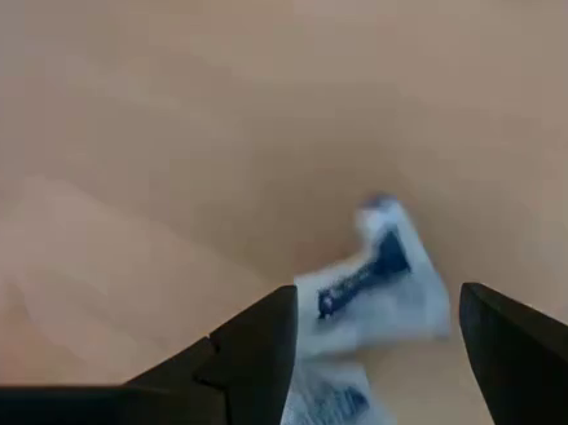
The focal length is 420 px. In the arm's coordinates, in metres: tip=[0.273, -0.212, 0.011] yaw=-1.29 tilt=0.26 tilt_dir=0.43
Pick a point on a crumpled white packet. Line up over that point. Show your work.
Crumpled white packet: pixel (374, 284)
Where the gripper would land: (376, 292)
Offset right in the picture: about -0.001 m
Offset up in the picture: about 0.002 m
Picture right, in the arm's axes = (cos(yaw), sin(yaw)) = (cos(-1.29), sin(-1.29)) = (0.277, -0.961)
Picture up, in the arm's axes = (-sin(yaw), cos(yaw)) = (0.961, 0.277)
Move = offset right * picture right + offset up * picture up = -0.001 * (0.277, -0.961) + 0.002 * (0.961, 0.277) = (0.002, 0.002) m
Goal = tip + move = (0.273, -0.212) + (0.002, 0.002) = (0.275, -0.210) m
Distance to move = sqrt(0.002^2 + 0.002^2) = 0.003 m
Already lined up (within 0.02 m)? 0.003 < 0.02, so yes
